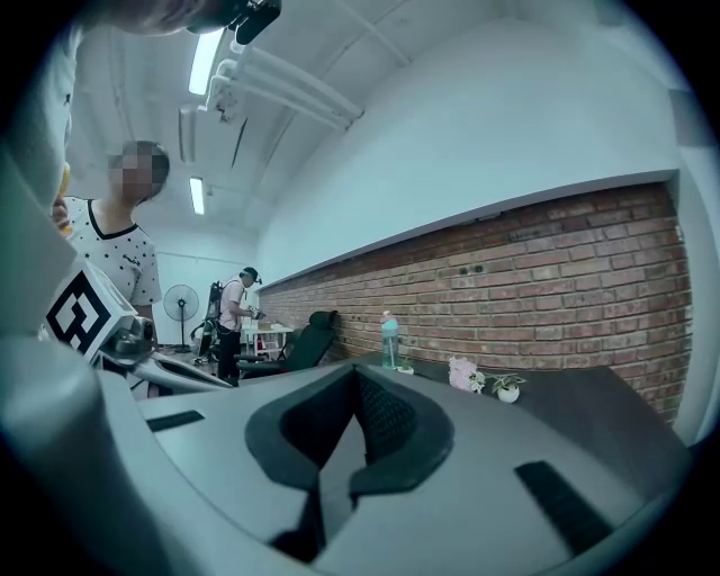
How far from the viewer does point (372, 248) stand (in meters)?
1.119

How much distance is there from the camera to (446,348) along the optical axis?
30.58 inches

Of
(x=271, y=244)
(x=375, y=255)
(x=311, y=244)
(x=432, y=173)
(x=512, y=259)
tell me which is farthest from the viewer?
(x=271, y=244)

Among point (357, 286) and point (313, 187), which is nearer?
point (357, 286)

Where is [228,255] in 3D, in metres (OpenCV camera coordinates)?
(-3.397, -0.738, 3.757)

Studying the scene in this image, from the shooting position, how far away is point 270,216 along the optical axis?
132.84 inches

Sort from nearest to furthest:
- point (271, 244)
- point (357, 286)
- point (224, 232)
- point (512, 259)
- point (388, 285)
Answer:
point (512, 259) < point (388, 285) < point (357, 286) < point (271, 244) < point (224, 232)

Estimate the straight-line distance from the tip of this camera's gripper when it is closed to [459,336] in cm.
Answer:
82.4

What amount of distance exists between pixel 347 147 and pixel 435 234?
126.9 centimetres

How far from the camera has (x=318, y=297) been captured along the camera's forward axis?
174.2 centimetres

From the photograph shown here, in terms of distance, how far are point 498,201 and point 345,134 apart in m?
1.671

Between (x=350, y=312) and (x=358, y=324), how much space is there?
13.1 cm

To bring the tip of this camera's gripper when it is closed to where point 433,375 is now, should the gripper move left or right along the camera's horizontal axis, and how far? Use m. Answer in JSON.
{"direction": "right", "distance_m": 0.321}

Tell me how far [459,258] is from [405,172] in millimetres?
580

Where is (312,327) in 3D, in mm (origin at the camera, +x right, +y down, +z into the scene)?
(-432, 398, 1490)

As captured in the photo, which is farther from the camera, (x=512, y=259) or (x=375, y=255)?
(x=375, y=255)

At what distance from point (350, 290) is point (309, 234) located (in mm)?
808

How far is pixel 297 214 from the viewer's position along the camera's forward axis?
2.065 metres

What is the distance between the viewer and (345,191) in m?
1.302

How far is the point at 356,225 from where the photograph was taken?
46.01 inches

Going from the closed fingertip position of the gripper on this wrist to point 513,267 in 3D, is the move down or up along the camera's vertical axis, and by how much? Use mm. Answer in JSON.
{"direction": "up", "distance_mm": 127}

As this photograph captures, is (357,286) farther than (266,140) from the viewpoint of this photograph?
No

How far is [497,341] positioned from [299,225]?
213.1 centimetres

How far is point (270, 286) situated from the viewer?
3206 mm

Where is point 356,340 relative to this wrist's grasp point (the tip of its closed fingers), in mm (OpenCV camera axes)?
(-21, 379, 1165)

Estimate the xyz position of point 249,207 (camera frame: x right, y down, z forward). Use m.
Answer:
(-2.545, -1.770, 3.323)

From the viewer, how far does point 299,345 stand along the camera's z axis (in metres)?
1.395
